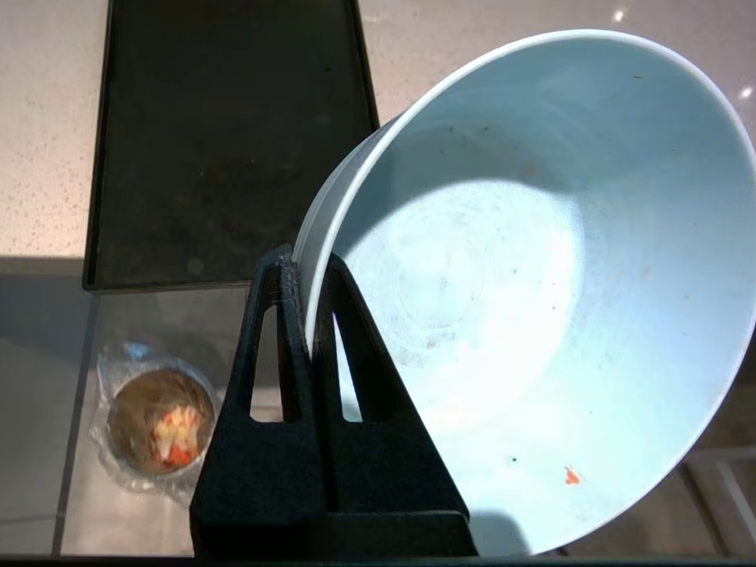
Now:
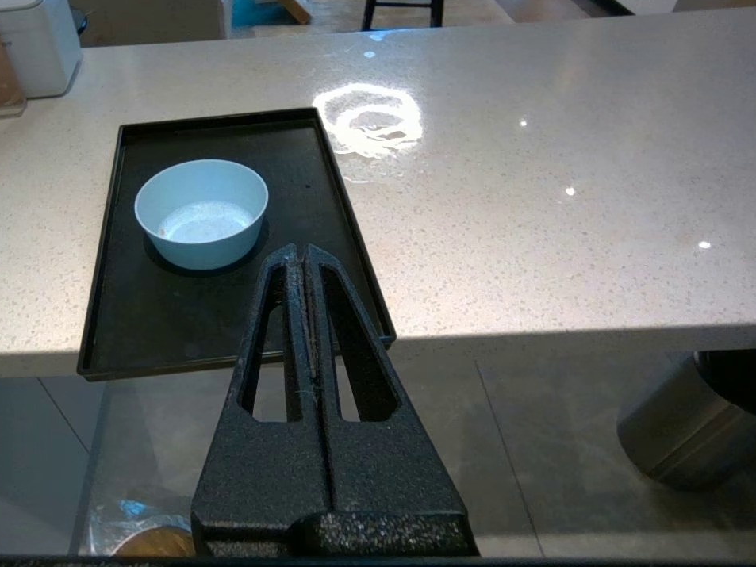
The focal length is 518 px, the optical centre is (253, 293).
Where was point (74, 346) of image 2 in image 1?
[77, 253]
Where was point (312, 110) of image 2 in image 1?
out of view
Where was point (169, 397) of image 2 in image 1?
hidden
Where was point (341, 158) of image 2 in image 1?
[369, 27]
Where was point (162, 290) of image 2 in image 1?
[165, 194]
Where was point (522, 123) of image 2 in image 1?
out of view
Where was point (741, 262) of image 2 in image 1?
out of view
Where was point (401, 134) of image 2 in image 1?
out of view
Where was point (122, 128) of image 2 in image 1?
out of view
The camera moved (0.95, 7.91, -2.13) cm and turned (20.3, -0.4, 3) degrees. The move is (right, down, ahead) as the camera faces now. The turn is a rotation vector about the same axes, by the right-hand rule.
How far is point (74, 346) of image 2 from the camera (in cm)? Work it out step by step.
Same point in image 1: (77, 253)
Lens distortion: small
Without the rotation = (77, 253) rotated by (-20.3, 0.4, -3) degrees = (77, 450)
Parallax in y = 450 - 346 = 104 px
Pixels from centre = 450 - 293 = 157 px
Depth = (focal length * move down - pixels from centre * move ahead) / parallax = (518 * 7.91 - 157 * (-2.13)) / 104 = (4097.38 - (-334.41)) / 104 = 4431.79 / 104 = 42.6 cm
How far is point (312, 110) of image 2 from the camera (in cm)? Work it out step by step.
Same point in image 1: out of view, so can't triangulate
Depth by eye: about 63.8 cm
